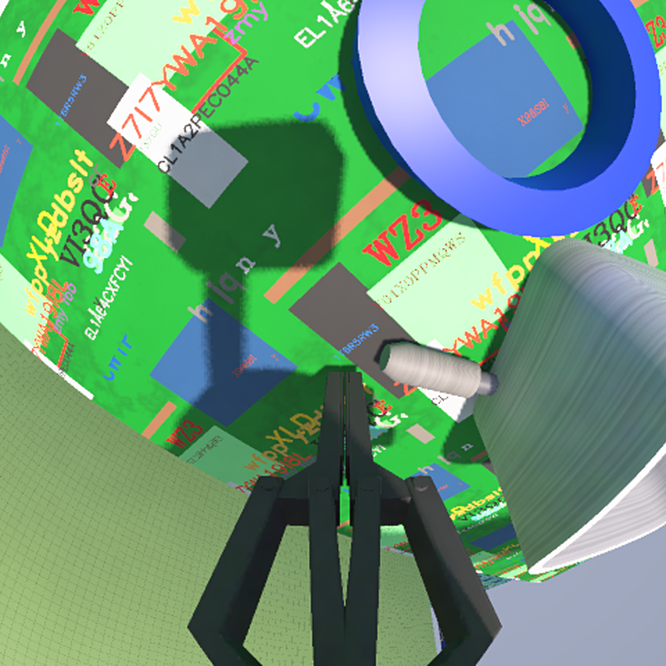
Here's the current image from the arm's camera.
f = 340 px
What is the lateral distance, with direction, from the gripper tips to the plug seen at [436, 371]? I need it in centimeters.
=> 3.6 right
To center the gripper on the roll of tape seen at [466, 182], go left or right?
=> right
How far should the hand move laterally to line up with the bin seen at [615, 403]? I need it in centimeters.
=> 7.6 right
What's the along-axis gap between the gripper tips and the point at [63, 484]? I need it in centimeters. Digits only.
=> 3.8
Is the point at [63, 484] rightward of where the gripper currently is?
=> No.
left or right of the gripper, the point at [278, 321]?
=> left
